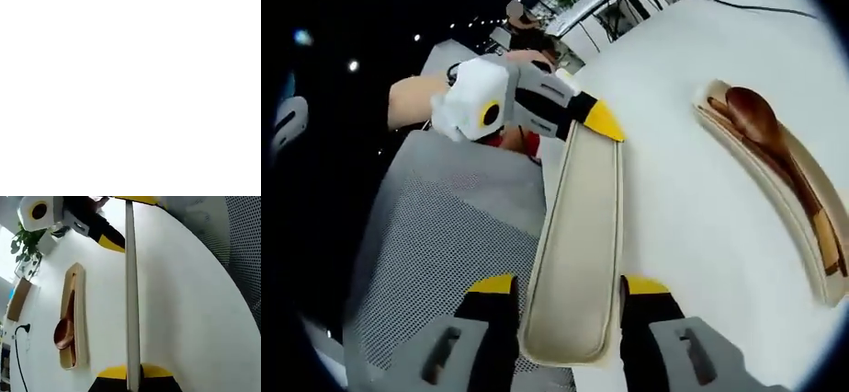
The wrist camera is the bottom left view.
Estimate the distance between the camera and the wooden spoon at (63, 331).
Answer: 0.193 m
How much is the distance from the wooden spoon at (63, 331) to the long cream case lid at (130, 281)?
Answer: 0.172 m
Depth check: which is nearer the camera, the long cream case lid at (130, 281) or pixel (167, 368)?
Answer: the long cream case lid at (130, 281)
